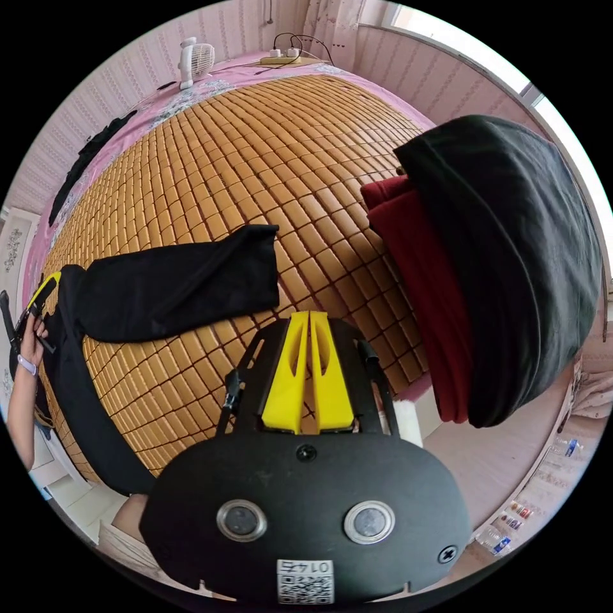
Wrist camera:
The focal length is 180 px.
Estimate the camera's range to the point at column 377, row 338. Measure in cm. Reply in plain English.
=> The camera is separated from the point at column 377, row 338 by 20.5 cm.
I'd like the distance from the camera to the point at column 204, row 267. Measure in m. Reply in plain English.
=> In camera coordinates, the point at column 204, row 267 has a depth of 0.198 m.
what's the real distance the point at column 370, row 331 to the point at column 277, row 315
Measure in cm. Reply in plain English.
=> The direct distance between the point at column 370, row 331 and the point at column 277, row 315 works out to 11.2 cm.
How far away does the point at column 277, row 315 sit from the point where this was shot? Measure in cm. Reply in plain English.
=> The point at column 277, row 315 appears at a camera distance of 20.2 cm.
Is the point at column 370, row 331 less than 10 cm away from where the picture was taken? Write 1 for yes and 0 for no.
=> 0
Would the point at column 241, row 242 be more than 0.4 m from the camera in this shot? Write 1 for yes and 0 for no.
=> 0
